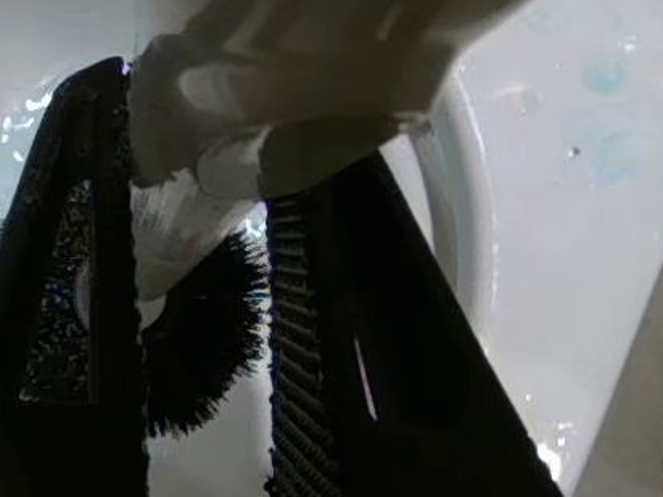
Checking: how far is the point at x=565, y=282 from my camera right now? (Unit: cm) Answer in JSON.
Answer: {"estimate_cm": 39.1}
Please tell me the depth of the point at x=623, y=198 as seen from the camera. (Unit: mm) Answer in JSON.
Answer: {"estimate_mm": 397}
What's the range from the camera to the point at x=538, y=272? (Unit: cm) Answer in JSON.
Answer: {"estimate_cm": 39.0}
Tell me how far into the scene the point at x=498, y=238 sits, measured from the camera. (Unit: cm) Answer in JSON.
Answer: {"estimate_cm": 38.8}
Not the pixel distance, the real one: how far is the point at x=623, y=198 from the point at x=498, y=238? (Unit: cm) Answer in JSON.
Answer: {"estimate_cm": 4.7}
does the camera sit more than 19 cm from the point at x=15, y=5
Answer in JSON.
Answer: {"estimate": true}
